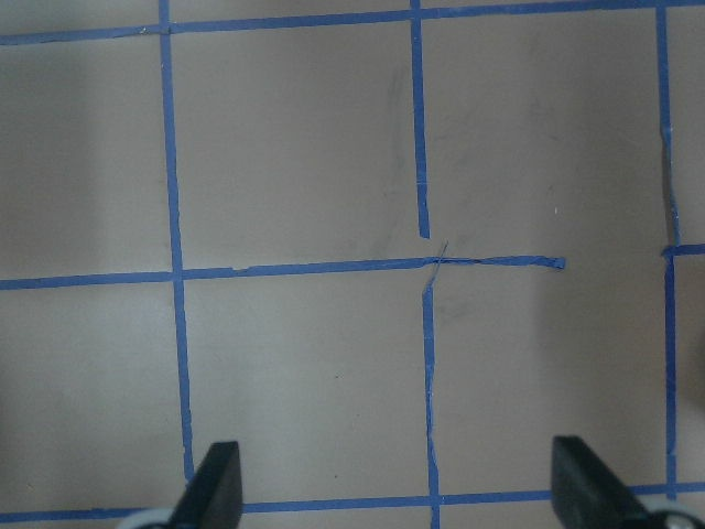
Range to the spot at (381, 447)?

20.0 inches

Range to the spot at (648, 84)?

19.3 inches

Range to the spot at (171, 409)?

20.0 inches

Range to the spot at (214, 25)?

19.4 inches

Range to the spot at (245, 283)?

19.8 inches

